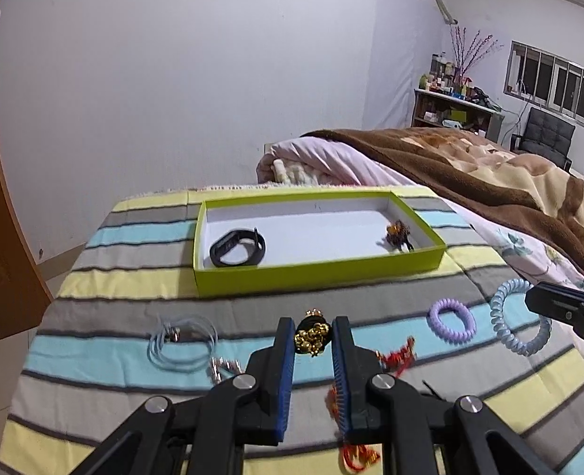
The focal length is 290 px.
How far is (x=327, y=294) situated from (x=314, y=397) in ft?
0.364

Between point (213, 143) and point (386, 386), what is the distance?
1379mm

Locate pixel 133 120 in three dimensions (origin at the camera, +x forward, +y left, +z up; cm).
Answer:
(100.2, 66.3, 48.5)

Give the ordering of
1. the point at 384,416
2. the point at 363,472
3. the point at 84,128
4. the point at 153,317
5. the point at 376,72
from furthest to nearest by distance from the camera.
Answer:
the point at 376,72 > the point at 84,128 > the point at 153,317 > the point at 363,472 > the point at 384,416

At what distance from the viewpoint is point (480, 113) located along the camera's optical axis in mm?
1888

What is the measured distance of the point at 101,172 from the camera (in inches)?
39.68

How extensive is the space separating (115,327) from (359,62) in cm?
192.2

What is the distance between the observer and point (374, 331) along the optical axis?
24.2cm

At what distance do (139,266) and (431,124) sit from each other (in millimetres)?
2473

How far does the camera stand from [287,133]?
1.541 meters

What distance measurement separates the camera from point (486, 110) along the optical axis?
1695 millimetres

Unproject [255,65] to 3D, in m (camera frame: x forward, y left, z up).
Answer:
(1.215, 0.188, 0.830)

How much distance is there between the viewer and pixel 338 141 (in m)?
0.760

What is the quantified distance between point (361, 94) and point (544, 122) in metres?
1.560

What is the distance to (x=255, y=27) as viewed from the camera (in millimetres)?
1101

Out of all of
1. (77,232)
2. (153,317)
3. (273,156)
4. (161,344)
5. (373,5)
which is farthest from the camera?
(373,5)

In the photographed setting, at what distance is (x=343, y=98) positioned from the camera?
166.3cm

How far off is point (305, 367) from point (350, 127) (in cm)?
186.1

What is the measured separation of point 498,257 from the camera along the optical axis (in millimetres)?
342

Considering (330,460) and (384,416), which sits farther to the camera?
(330,460)

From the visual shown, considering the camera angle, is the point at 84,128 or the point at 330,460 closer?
the point at 330,460

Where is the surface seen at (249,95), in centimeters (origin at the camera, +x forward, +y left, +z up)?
(128.3, 21.5, 69.0)

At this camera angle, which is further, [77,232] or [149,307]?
[77,232]
